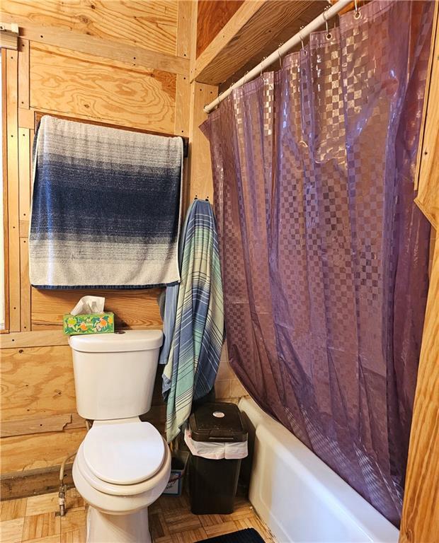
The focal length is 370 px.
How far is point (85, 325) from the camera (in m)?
1.713
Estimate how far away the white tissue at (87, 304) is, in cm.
177.4
